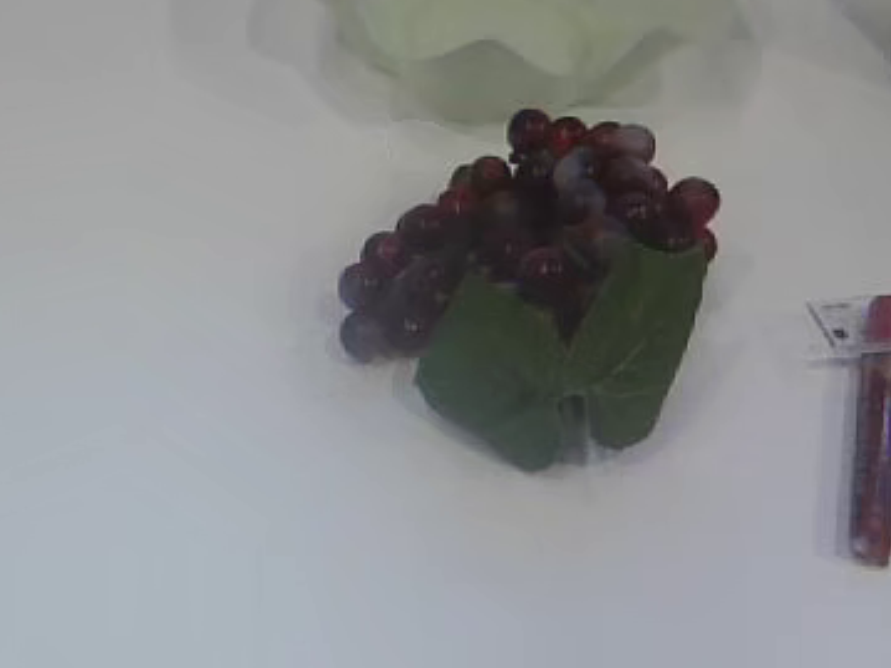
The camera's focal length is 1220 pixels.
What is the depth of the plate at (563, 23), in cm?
58.1
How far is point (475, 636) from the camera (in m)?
0.403
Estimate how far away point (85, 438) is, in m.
0.450
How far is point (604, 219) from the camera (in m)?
0.448
